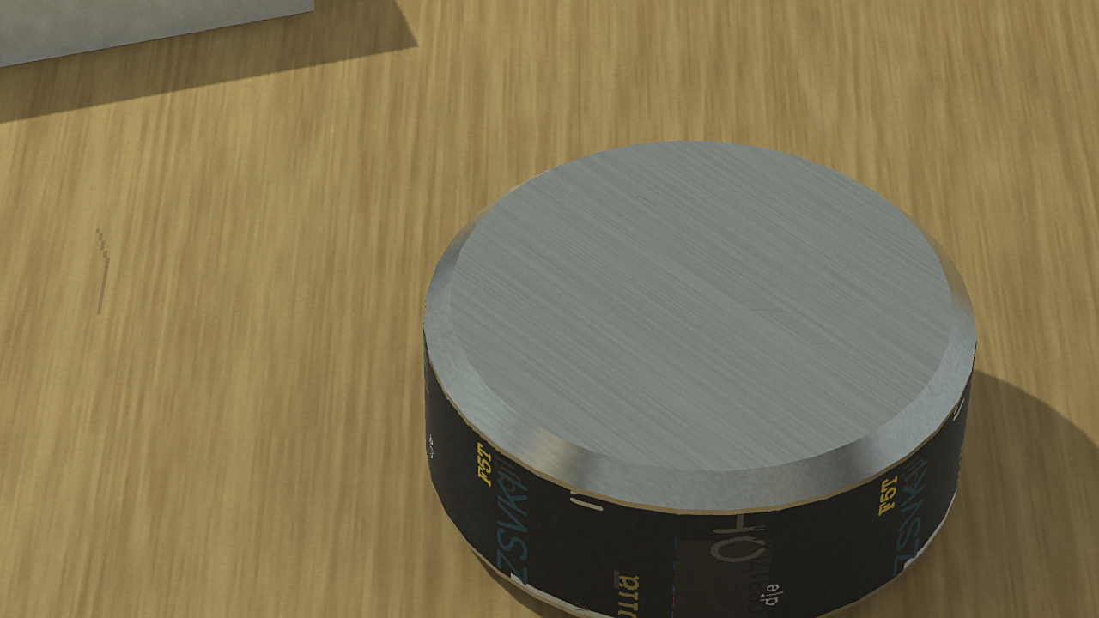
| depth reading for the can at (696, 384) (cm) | 48 |
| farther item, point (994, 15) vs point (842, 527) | point (994, 15) |
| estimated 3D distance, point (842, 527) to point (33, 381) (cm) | 14 |
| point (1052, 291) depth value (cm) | 55 |
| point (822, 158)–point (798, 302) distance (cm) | 9 |
